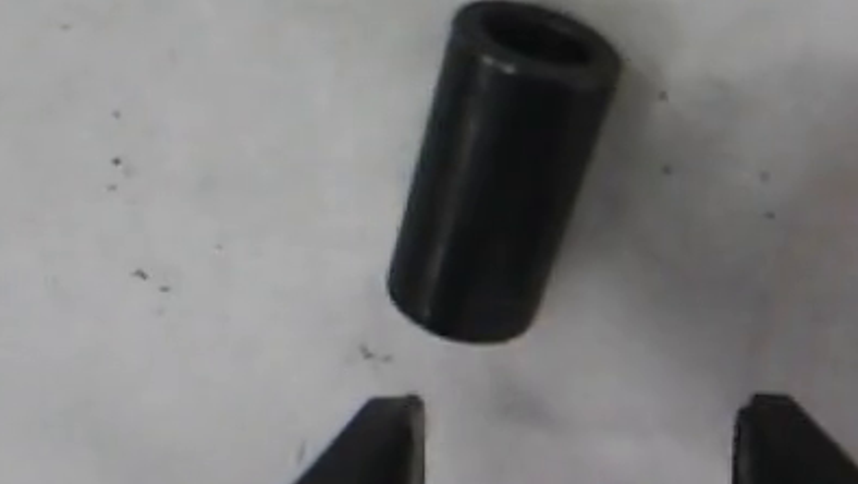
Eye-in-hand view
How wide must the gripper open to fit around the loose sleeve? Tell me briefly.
A grasp on the loose sleeve requires a jaw opening of about 0.7 inches.
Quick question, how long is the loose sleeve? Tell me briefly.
The longest side of the loose sleeve is approximately 1.5 inches.
